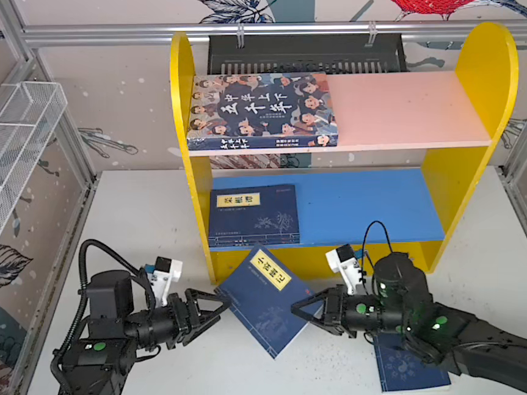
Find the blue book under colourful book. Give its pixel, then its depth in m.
(247, 216), 0.928 m
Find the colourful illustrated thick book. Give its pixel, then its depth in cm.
(230, 110), 72.3 cm
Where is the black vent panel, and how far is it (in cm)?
(258, 54), 95.5 cm
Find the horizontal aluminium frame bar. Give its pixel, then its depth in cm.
(521, 28), 92.5 cm
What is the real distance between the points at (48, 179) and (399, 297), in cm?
90.2
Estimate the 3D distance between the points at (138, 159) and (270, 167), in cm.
36.3
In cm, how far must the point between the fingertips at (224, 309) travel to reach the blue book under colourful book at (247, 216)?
22.5
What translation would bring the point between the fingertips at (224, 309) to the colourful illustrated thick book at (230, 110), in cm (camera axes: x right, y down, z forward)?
1.6, -33.5, -5.0
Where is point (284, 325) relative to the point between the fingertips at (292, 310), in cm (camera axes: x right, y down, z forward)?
-1.4, 2.4, -0.8
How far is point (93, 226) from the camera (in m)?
1.126
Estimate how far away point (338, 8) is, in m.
0.940
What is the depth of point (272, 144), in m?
0.687
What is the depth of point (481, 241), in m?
1.082
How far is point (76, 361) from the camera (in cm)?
58.1
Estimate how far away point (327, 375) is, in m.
0.878
